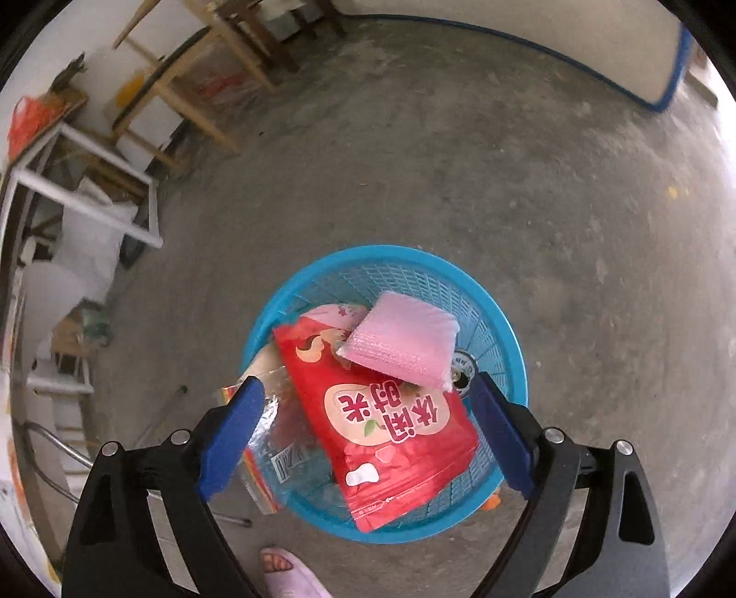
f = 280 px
| the point at (376, 242) distance from lens (centimetres) | 48.1 |
| farther one between the point at (447, 282) and the point at (302, 225) | point at (302, 225) |
| viewer distance to the point at (483, 329) (centimetres) | 19.6 |
| the point at (507, 106) z-depth (centimetres) | 44.3 |
| the point at (240, 485) range from camera (centimetres) | 47.6 |
| 3D distance between the point at (447, 282) and the point at (483, 329) (centimetres) | 4.5 |
